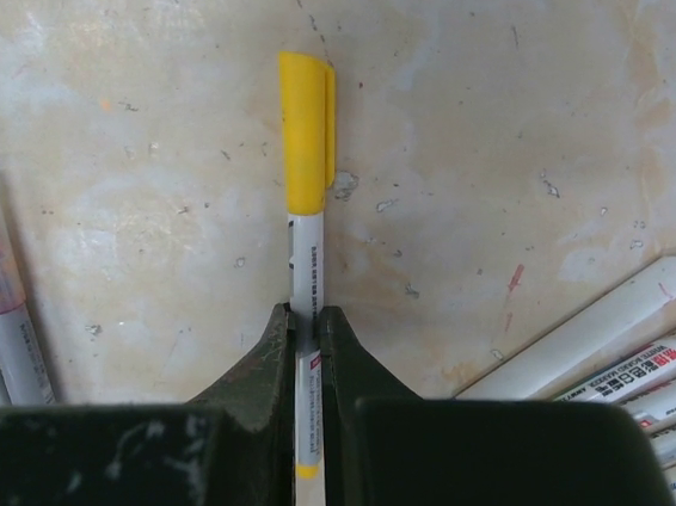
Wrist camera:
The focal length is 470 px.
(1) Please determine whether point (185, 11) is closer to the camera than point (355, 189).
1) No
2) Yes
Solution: 2)
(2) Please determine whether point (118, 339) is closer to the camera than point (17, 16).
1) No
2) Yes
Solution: 1)
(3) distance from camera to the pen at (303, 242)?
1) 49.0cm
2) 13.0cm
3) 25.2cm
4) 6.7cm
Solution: 2)
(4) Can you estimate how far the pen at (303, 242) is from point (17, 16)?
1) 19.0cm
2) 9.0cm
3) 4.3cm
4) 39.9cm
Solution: 2)
